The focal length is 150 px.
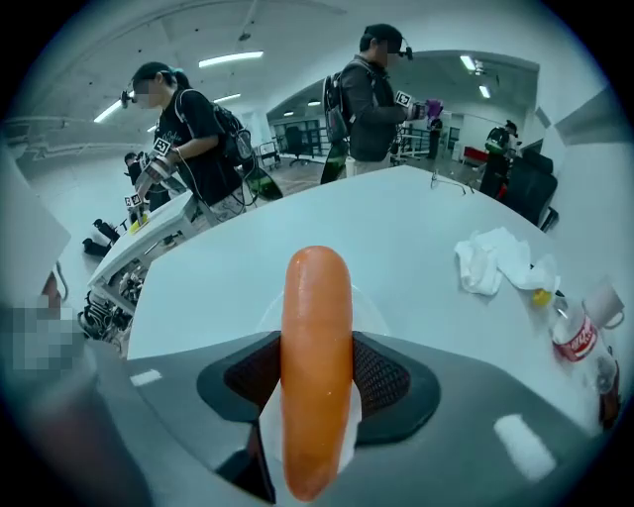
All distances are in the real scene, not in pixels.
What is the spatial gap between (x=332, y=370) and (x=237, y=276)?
20.3 cm

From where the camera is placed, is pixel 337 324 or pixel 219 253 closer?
pixel 337 324

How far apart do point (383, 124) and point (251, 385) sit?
3.521ft

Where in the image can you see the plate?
[370, 315]

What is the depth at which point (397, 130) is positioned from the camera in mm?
675

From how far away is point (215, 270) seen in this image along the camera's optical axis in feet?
0.792

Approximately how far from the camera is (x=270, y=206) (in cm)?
37.4

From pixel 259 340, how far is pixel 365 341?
6.8cm

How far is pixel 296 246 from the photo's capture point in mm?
251

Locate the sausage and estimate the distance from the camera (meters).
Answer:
(318, 366), 0.082 meters

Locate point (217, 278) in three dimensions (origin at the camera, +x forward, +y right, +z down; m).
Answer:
(0.228, -0.171, 0.039)

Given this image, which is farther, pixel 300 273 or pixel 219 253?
pixel 219 253

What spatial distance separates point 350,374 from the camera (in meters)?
0.088

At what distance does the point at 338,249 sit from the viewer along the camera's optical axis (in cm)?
22.9

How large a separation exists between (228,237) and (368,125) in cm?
91.8

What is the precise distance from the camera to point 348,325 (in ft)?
0.320

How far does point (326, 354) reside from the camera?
0.280 ft

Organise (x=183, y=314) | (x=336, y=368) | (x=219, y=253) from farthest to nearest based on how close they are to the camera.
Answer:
(x=219, y=253) → (x=183, y=314) → (x=336, y=368)

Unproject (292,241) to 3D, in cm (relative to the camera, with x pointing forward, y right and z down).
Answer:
(26.2, -4.4, -2.7)
